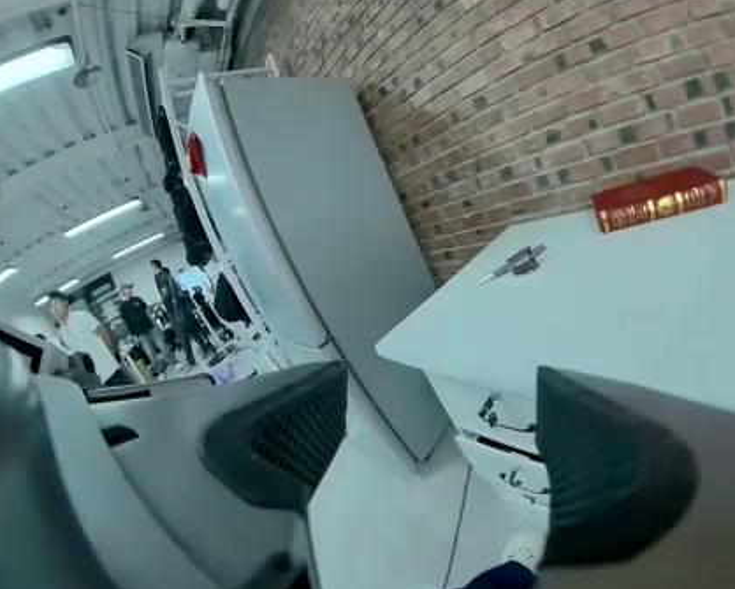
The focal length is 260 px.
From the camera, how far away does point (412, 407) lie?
3.163ft

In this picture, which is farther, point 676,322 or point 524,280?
point 524,280

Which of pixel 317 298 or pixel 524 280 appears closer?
pixel 524 280

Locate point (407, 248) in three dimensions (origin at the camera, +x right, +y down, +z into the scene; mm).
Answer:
(147, -172, 992)

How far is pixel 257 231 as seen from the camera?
0.683 metres

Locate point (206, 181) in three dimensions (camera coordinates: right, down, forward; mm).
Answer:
(-588, -367, 863)

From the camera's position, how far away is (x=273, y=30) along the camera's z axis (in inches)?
43.74

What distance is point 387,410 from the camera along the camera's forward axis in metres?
0.901

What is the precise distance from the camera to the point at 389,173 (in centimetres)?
102.2

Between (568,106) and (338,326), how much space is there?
2.884 feet

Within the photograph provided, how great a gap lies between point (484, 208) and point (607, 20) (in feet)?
2.119

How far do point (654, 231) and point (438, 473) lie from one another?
1.044 meters

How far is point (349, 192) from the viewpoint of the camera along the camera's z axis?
33.36 inches

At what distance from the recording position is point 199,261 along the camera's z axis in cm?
195.2

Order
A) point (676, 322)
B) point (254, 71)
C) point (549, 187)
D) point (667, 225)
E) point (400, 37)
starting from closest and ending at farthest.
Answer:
1. point (676, 322)
2. point (667, 225)
3. point (549, 187)
4. point (400, 37)
5. point (254, 71)

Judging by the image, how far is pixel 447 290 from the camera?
1.795 ft

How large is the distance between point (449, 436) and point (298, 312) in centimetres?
80.6

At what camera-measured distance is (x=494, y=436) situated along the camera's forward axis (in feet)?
1.497

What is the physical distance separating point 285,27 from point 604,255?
5.798 ft

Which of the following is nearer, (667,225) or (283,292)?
(667,225)

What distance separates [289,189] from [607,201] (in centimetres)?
81.3

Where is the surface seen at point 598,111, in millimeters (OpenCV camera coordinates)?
(527, -420, 372)

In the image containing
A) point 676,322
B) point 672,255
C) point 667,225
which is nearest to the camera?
point 676,322
